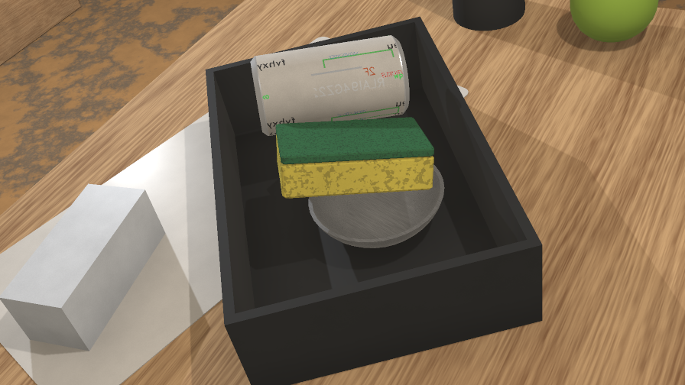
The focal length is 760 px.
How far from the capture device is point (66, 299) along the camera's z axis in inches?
21.15

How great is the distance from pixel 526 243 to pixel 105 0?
7.967 feet

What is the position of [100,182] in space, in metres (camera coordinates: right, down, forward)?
(-0.228, -0.010, 0.718)

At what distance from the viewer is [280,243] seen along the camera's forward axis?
0.610 metres

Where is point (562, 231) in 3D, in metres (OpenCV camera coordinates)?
(0.165, 0.030, 0.573)

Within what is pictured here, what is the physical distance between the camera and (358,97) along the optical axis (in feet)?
1.989

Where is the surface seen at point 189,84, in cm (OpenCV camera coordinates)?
(-16.4, -11.6, 81.9)

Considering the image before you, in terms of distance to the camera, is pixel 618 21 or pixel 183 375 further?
pixel 618 21

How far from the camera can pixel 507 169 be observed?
0.633m

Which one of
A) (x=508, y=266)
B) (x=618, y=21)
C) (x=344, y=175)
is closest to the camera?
(x=508, y=266)

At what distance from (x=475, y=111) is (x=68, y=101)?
1.719m

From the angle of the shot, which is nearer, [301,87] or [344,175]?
[344,175]

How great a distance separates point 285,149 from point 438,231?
5.54 inches

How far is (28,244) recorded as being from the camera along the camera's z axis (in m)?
0.668

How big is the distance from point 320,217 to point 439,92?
15.3cm

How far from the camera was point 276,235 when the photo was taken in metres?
0.618

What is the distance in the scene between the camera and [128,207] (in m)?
0.601

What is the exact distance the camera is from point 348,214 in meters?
0.616

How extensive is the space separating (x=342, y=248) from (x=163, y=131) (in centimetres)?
26.7

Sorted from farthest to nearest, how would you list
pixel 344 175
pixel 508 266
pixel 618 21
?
pixel 618 21 → pixel 344 175 → pixel 508 266

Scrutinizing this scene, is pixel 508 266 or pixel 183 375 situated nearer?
pixel 508 266

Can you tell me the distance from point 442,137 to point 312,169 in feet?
0.608

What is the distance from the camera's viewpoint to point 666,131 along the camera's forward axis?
0.634 metres
